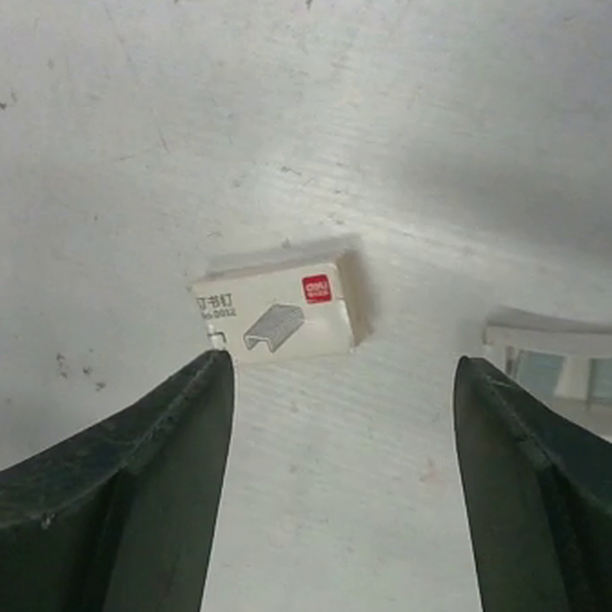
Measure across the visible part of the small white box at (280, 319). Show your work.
Physical size ≈ 3.6 cm
Opposite edges: (272, 252), (285, 359)
Apparent size = √((285 − 272)² + (359 − 252)²) = 108 px
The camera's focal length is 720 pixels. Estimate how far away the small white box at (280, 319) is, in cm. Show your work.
Distance from the camera = focal length × physical size / apparent size = 720 × 3.6 / 108 = 24.0 cm
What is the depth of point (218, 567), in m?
0.30
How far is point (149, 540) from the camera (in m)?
0.09
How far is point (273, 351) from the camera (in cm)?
22.9
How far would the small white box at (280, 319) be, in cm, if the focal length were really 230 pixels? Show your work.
Distance from the camera = focal length × physical size / apparent size = 230 × 3.6 / 108 = 7.7 cm
